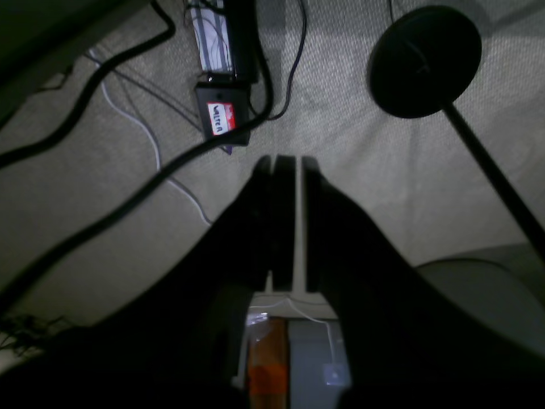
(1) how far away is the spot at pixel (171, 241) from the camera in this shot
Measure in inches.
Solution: 40.5 in
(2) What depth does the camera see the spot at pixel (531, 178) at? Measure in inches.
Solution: 29.9 in
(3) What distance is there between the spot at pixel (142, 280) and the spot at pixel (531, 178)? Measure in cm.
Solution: 129.6 cm
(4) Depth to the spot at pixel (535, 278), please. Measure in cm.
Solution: 114.1 cm
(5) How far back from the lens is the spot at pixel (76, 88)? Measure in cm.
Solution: 65.9 cm
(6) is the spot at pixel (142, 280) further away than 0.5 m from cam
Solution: Yep
